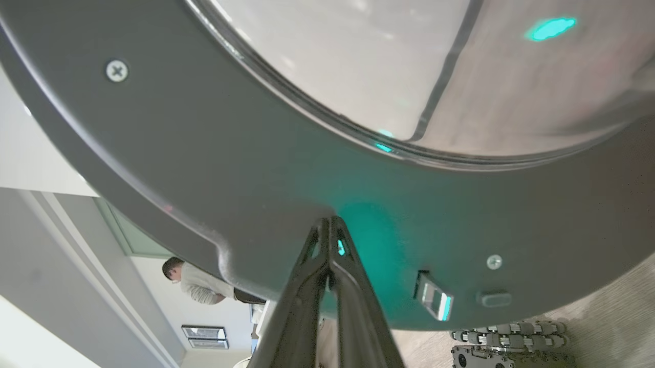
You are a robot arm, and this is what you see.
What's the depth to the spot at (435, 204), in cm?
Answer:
12.2 centimetres
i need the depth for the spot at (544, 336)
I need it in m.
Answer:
0.355 metres
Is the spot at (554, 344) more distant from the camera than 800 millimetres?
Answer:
No
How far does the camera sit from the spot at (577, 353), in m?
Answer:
0.360 metres
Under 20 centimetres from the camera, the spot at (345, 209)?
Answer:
Yes
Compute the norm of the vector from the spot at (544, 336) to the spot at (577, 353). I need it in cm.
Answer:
7.3 centimetres
